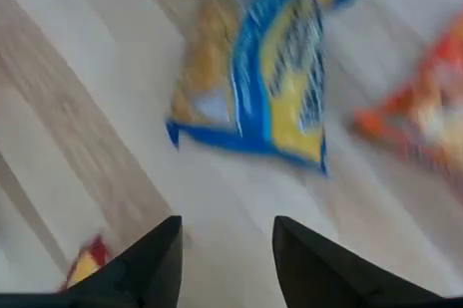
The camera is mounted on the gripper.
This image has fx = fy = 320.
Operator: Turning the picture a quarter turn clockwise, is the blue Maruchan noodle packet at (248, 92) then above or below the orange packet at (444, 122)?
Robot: above
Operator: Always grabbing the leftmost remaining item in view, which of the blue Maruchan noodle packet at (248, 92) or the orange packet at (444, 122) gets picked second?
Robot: the orange packet
